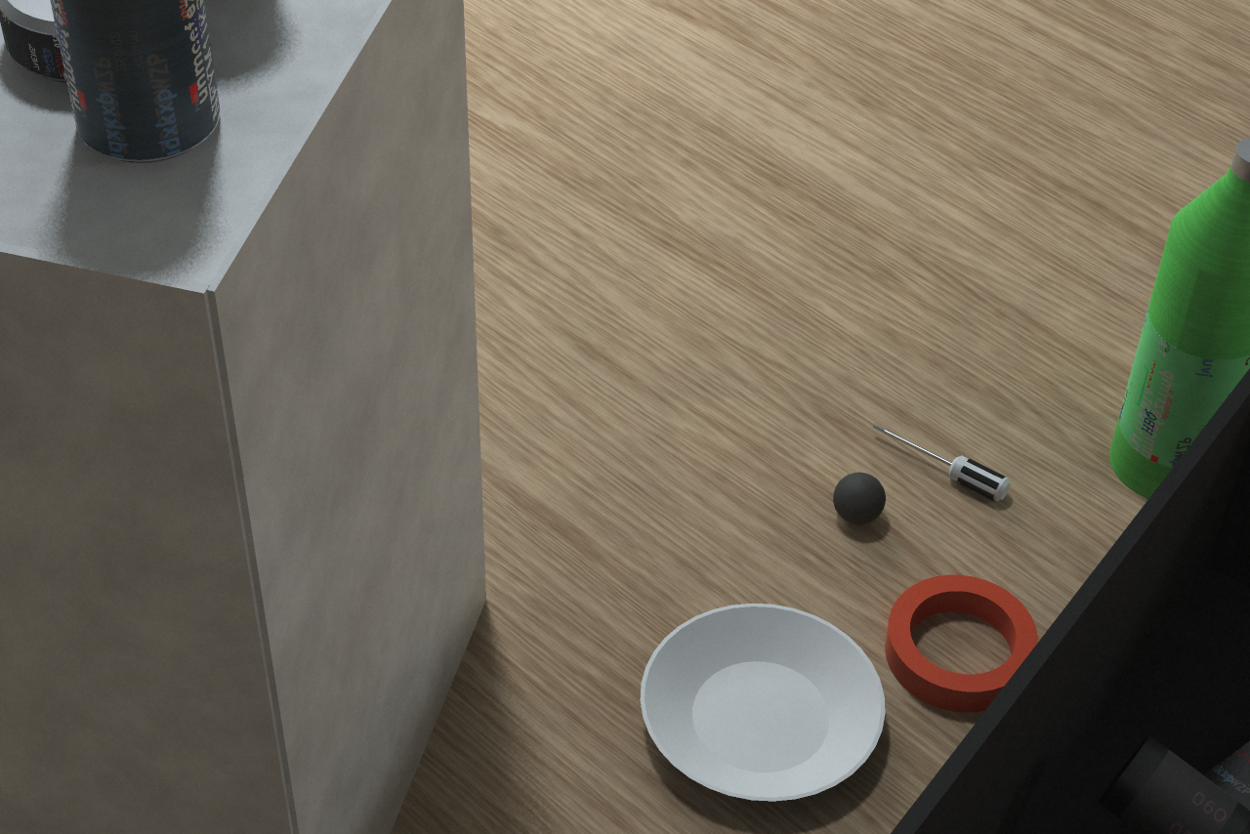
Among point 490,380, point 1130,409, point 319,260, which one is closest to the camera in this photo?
point 319,260

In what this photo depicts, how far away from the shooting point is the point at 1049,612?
5.127 ft

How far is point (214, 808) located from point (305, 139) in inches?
16.65

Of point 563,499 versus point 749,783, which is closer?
point 749,783

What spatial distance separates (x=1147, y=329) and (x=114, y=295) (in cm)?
88.5

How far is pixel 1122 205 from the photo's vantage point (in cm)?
189.3

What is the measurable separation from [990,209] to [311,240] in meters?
0.996

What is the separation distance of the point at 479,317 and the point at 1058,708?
0.637 m

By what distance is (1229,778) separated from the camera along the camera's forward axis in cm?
142.4

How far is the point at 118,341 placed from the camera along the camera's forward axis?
94.3 cm

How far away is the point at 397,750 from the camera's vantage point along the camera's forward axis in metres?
1.391

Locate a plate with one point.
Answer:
[763,702]

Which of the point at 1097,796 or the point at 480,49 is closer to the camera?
the point at 1097,796

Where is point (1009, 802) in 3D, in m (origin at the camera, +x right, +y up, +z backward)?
(0.246, -0.247, -1.359)

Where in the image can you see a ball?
(859, 498)

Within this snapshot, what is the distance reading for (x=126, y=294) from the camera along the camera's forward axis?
920mm

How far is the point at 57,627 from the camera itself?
1.116 m

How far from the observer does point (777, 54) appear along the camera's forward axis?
2042 mm

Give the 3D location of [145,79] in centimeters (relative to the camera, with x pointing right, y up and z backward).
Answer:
(-21.0, 14.8, -93.1)
